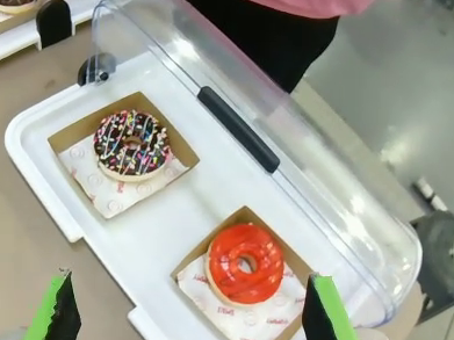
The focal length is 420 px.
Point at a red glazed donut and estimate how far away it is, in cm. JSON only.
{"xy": [239, 246], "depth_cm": 46.5}
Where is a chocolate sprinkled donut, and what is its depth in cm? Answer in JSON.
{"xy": [130, 139], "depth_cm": 51.7}
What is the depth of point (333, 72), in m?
2.116
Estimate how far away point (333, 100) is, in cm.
202.1
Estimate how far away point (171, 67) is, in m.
0.379
